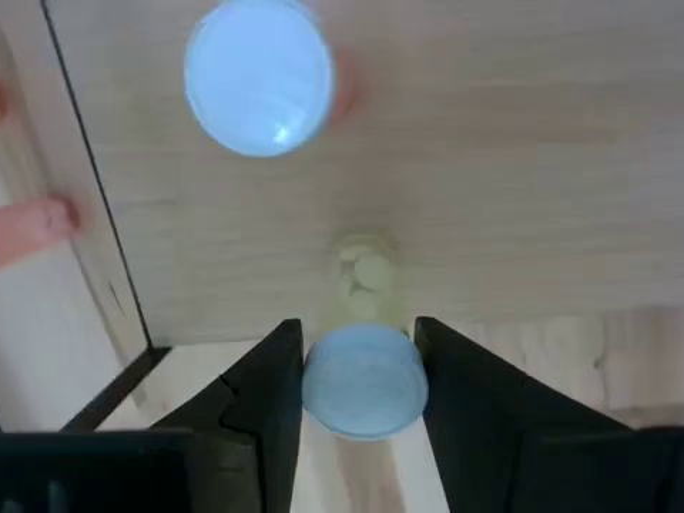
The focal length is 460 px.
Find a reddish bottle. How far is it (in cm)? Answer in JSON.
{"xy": [262, 77], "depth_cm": 7.5}
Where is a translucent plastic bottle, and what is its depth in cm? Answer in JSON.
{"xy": [362, 374], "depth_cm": 8.7}
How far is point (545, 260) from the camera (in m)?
0.138
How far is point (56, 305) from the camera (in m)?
0.228
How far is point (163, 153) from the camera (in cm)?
14.6
